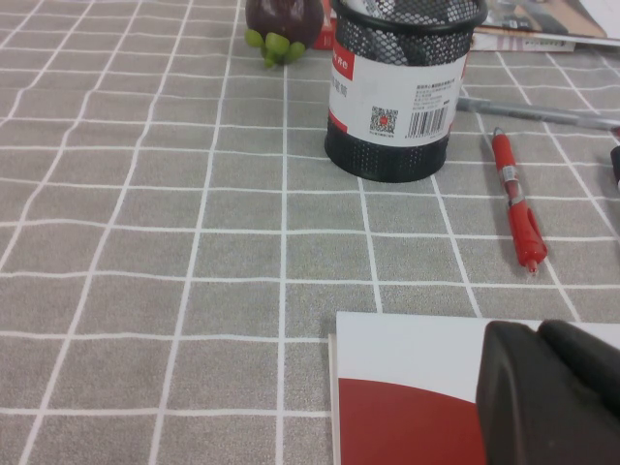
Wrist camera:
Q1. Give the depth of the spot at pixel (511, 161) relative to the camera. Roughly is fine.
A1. 38 cm, roughly.

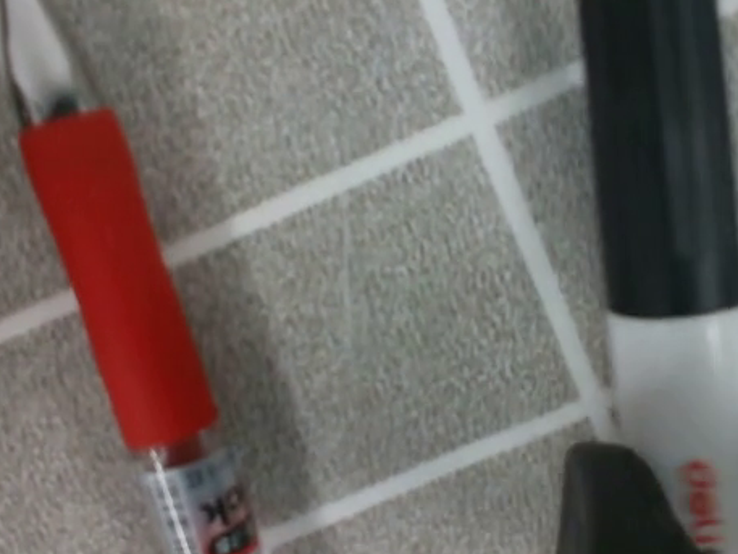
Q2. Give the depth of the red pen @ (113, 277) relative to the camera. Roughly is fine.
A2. 11 cm, roughly.

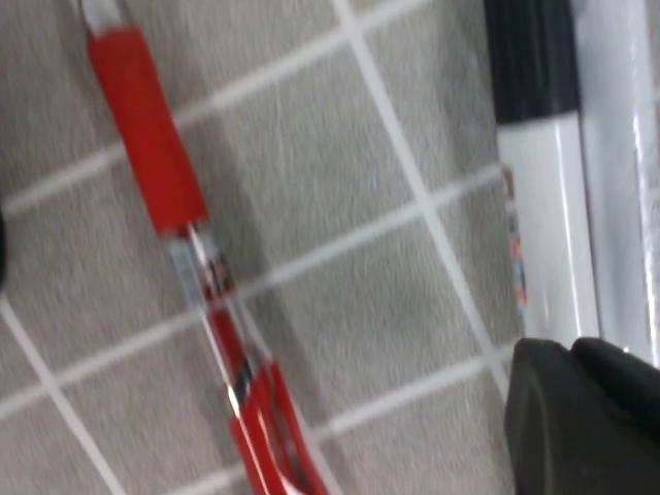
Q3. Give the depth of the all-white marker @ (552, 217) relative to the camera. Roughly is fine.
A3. 13 cm, roughly.

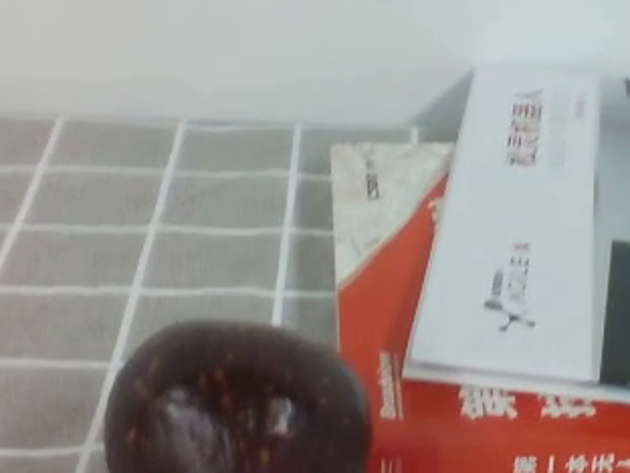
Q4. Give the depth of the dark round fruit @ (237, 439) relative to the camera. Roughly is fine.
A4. 30 cm, roughly.

